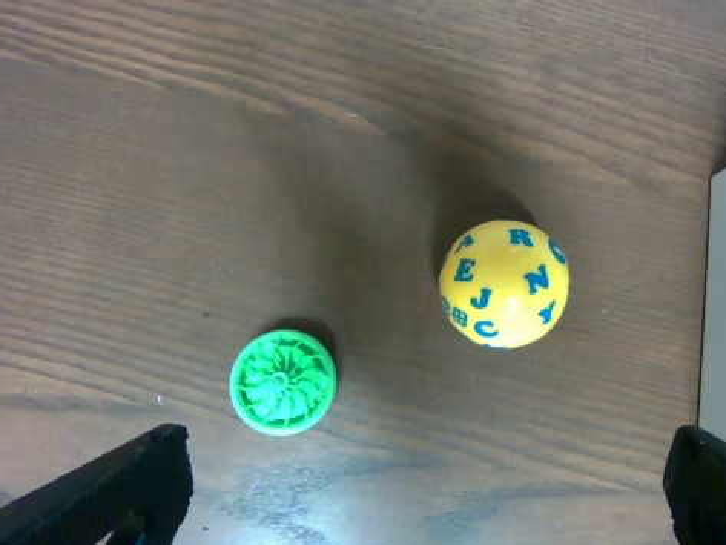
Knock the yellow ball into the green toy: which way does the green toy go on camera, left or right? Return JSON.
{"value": "left"}
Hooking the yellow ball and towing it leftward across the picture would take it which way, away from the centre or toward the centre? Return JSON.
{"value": "toward the centre"}
